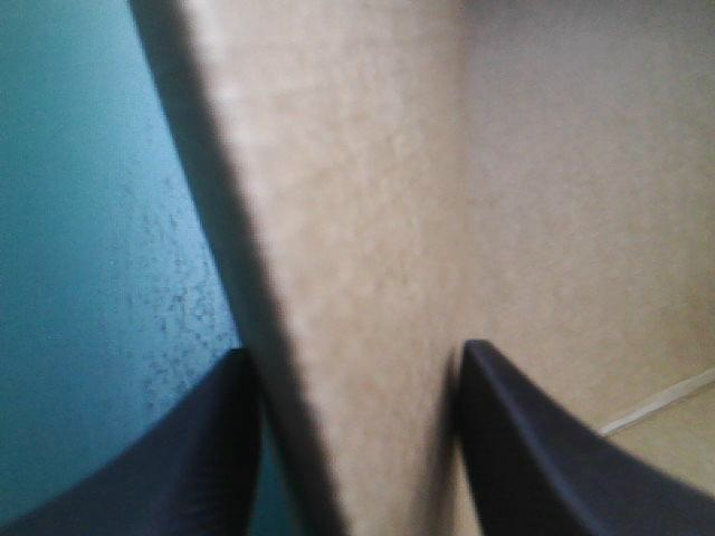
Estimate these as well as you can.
**Question:** Is the surface at (x=209, y=457) further back in the scene than the surface at (x=51, y=212)?
**Answer:** No.

**Question:** what's the real distance the surface at (x=201, y=254) to the surface at (x=209, y=409)
I need it in inches. Round it. Don't use digits.
**Answer:** Eleven inches.

**Question:** Now find how far the surface at (x=640, y=510) is from the surface at (x=37, y=326). I need it in inches. Round it. Don't use digits.
**Answer:** Thirteen inches.

**Question:** Give me the depth of the surface at (x=209, y=409). I need it in inches. Round it. Don't use digits.
**Answer:** Four inches.

**Question:** What depth would a depth sensor at the camera report for the surface at (x=37, y=326)? I need it in inches. Round it. Don't use digits.
**Answer:** Twelve inches.

**Question:** Identify whichever of the surface at (x=201, y=254) and the surface at (x=236, y=498) lies farther from the camera.
**Answer:** The surface at (x=201, y=254).

